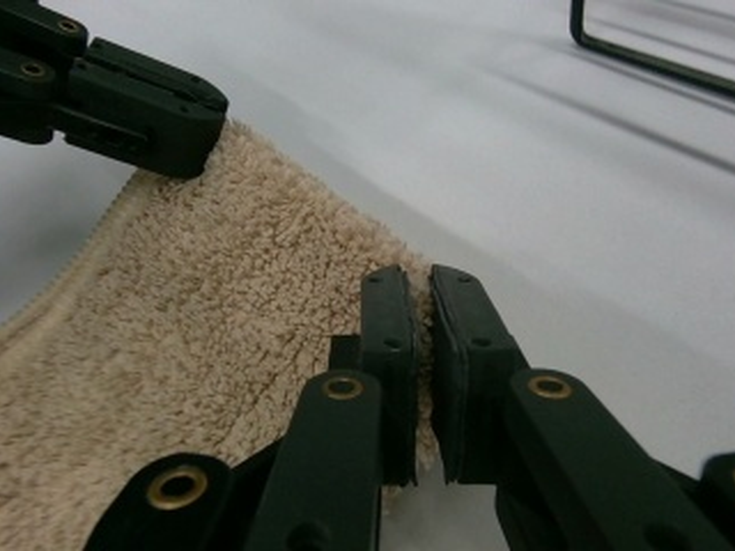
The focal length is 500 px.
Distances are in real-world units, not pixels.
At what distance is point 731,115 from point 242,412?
0.163 meters

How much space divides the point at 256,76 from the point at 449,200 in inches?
4.59

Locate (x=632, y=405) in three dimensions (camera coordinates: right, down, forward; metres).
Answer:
(0.063, 0.031, 0.118)

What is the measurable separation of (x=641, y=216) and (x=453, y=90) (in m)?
0.082

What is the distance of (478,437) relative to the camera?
0.076 metres

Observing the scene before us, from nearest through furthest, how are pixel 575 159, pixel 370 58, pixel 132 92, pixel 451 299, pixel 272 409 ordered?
pixel 451 299
pixel 272 409
pixel 132 92
pixel 575 159
pixel 370 58

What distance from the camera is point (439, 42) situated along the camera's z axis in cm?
19.9

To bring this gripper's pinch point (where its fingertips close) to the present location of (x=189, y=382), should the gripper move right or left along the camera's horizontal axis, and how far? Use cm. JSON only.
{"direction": "left", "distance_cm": 5.6}

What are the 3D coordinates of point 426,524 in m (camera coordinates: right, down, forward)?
(0.014, 0.059, 0.118)

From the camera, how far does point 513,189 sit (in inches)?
6.15

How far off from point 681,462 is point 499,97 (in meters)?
0.126

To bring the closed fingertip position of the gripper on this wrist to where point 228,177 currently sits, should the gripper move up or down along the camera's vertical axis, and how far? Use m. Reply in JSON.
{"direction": "up", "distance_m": 0.035}

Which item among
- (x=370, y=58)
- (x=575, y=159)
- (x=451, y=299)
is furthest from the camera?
(x=370, y=58)

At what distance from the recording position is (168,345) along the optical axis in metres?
0.138

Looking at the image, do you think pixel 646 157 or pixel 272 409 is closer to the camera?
pixel 272 409

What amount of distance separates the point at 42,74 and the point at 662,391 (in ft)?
0.560

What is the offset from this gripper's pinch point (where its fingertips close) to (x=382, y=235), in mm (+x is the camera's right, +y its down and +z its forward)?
(-7, -16, 7)

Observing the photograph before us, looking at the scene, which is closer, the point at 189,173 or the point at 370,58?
the point at 189,173

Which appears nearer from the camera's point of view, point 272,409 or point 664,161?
point 272,409

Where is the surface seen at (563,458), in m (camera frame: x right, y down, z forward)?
(0.021, 0.020, 0.054)

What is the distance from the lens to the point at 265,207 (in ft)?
0.458

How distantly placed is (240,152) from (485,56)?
10.3 cm

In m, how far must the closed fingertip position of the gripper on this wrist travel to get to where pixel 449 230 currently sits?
0.050

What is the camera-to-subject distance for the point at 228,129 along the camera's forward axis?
0.154 m

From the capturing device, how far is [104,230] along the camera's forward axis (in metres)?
0.166

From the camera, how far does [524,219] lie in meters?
0.150

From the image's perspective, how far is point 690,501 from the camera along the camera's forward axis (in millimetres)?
47
